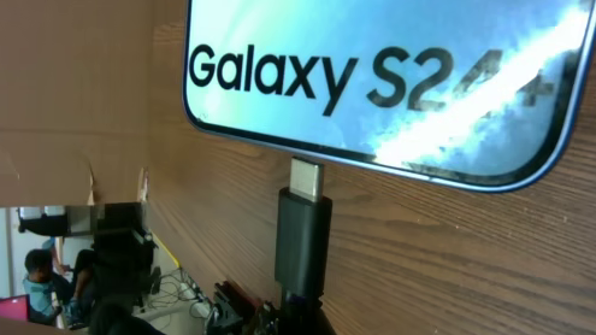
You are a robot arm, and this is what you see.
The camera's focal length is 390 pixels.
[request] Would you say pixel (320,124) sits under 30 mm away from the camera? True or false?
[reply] false
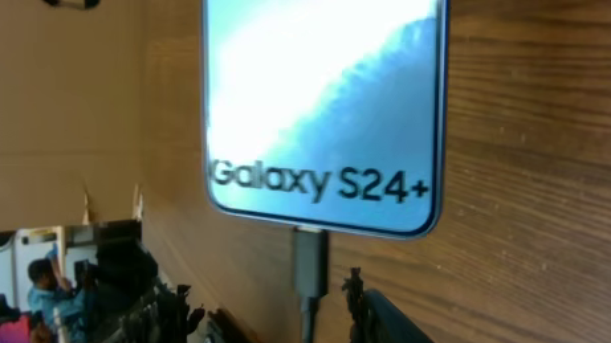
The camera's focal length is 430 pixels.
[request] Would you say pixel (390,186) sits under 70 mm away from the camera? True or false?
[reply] false
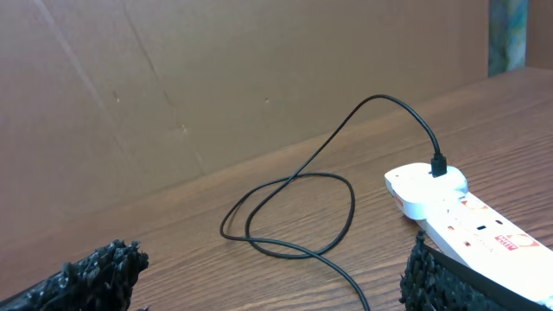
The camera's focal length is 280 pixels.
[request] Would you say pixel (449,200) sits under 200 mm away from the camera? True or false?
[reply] false
